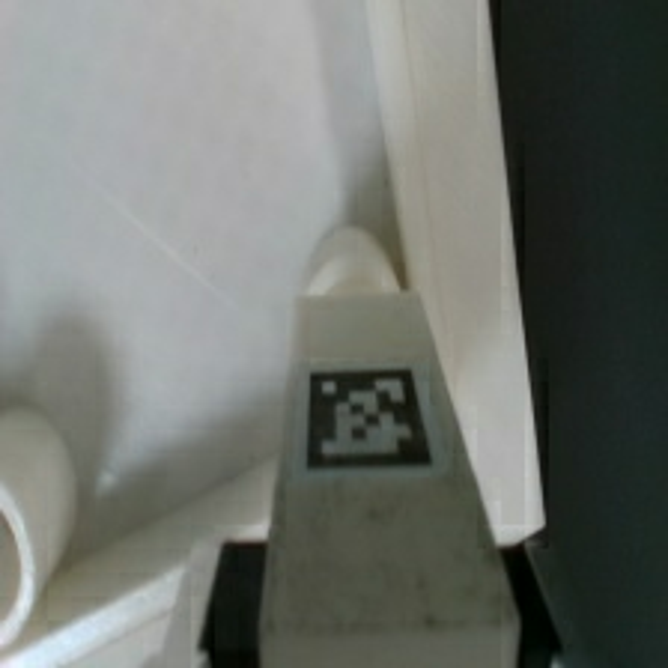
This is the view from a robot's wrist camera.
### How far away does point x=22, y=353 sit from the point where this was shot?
15.9 cm

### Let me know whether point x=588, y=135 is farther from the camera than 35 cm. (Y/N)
N

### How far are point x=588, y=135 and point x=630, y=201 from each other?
2.0 cm

